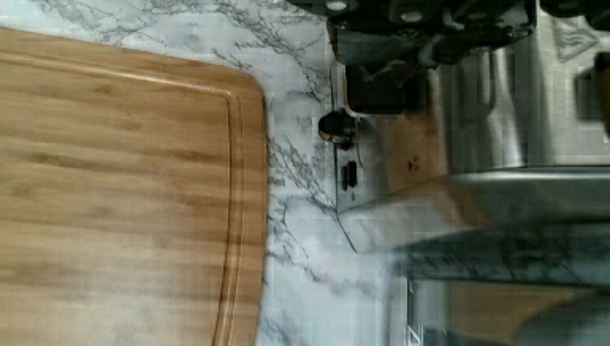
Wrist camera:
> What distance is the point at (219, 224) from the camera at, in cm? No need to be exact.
33 centimetres
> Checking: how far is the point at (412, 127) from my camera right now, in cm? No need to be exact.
23 centimetres
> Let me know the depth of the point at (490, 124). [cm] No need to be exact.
20 centimetres
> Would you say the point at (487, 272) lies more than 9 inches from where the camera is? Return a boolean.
true
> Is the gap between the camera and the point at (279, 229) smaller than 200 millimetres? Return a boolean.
false
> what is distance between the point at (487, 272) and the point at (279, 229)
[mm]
166 millimetres
